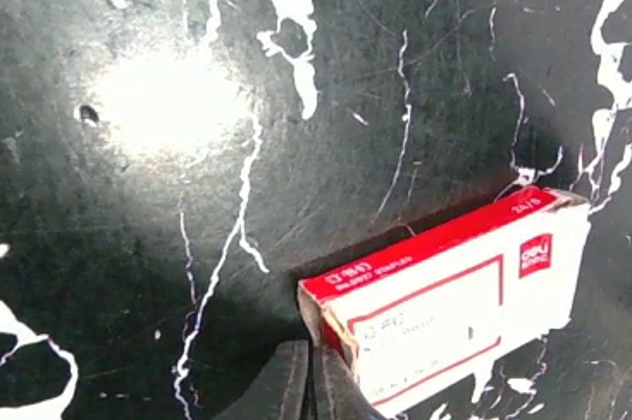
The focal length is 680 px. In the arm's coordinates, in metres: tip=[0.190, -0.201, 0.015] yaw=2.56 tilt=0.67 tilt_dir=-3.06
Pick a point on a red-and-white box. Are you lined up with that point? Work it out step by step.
Red-and-white box: pixel (419, 315)
Spot straight below the gripper: (307, 361)
Gap right in the image ~ 0.022 m
Gap up in the image ~ 0.010 m
Image right, in the arm's axes = (cos(yaw), sin(yaw)) = (cos(2.56), sin(2.56)) = (-0.836, 0.549)
Image up, in the arm's axes = (-sin(yaw), cos(yaw)) = (-0.549, -0.836)
Move = gap right * image right + gap up * image up = 0.022 * (-0.836, 0.549) + 0.010 * (-0.549, -0.836) = (-0.024, 0.004) m
New position = tip + move = (0.190, -0.201) + (-0.024, 0.004) = (0.166, -0.197) m
Distance to move = sqrt((-0.024)**2 + 0.004**2) = 0.024 m
Lined up (within 0.02 m)? 0.024 >= 0.02, so no
